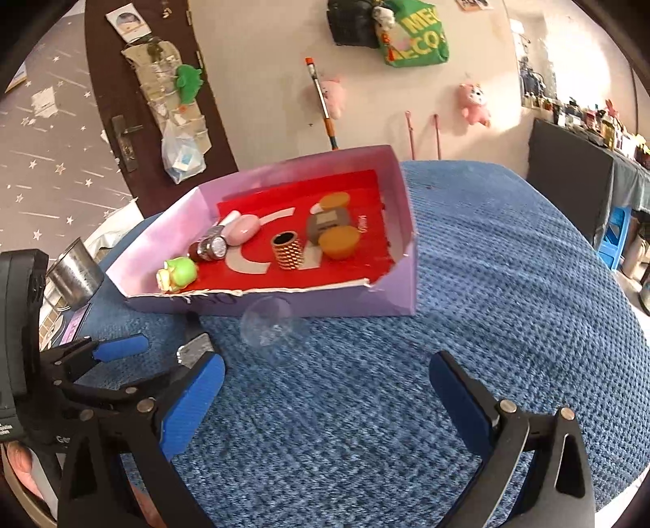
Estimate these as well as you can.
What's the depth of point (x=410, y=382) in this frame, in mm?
About 134 mm.
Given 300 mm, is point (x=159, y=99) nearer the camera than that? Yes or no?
No.
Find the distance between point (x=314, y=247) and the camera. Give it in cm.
About 25.6 cm.
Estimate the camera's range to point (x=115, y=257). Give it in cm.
About 45.3 cm.
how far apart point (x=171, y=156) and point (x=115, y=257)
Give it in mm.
About 613 mm.
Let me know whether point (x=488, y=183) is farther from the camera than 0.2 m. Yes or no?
Yes.
